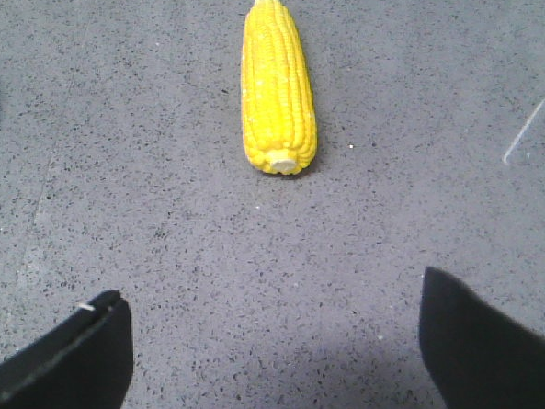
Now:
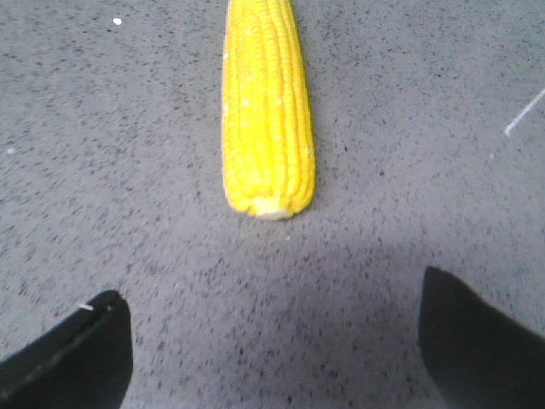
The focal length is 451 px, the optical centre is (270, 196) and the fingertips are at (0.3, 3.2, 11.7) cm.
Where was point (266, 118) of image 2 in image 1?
[276, 91]
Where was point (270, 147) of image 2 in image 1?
[279, 110]
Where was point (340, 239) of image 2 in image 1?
[341, 192]
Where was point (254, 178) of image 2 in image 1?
[267, 133]
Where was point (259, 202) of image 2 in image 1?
[272, 154]
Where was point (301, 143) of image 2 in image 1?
[304, 110]
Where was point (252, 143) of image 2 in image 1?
[265, 109]
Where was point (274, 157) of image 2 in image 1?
[283, 117]
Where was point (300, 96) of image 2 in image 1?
[303, 80]
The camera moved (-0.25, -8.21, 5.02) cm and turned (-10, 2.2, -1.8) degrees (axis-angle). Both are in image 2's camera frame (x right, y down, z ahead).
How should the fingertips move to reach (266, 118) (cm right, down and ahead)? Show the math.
In image 1: (276, 91)
Lens distortion: small
Without the rotation = (276, 91) rotated by (10, -2.2, 1.8) degrees = (263, 4)
Disparity in y = 4 - 118 = -114 px
Pixels from centre = 4 - 196 = -192 px
Depth = (focal length * move down - pixels from centre * move ahead) / disparity = (451 * (-8.21) - (-192) * 5.02) / (-114) = (-3702.71 - (-963.84)) / (-114) = -2738.87 / (-114) = 24.0 cm
Right of the camera = (x - centre x) * depth / focal length = (266 - 270) * 24.0 / 451 = -0.2 cm
Down from the camera = (y - centre y) * depth / focal length = (118 - 196) * 24.0 / 451 = -4.2 cm
Offset = (right, down, depth) - fingertips = (-0.2, -4.2, 24.0) - (0.3, 3.2, 11.7) = (-0.5, -7.4, 12.3) cm
Is that point where the fingertips would close? no
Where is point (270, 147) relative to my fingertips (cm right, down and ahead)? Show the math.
In image 1: (279, 110)
Lens distortion: small
Without the rotation = (279, 110) rotated by (10, -2.2, 1.8) degrees = (266, 25)
Disparity in y = 25 - 147 = -122 px
Pixels from centre = 25 - 196 = -171 px
Depth = (focal length * move down - pixels from centre * move ahead) / disparity = (451 * (-8.21) - (-171) * 5.02) / (-122) = (-3702.71 - (-858.42)) / (-122) = -2844.29 / (-122) = 23.3 cm
Right of the camera = (x - centre x) * depth / focal length = (270 - 270) * 23.3 / 451 = 0.0 cm
Down from the camera = (y - centre y) * depth / focal length = (147 - 196) * 23.3 / 451 = -2.5 cm
Offset = (right, down, depth) - fingertips = (0.0, -2.5, 23.3) - (0.3, 3.2, 11.7) = (-0.3, -5.7, 11.6) cm
Is that point where the fingertips would close? no
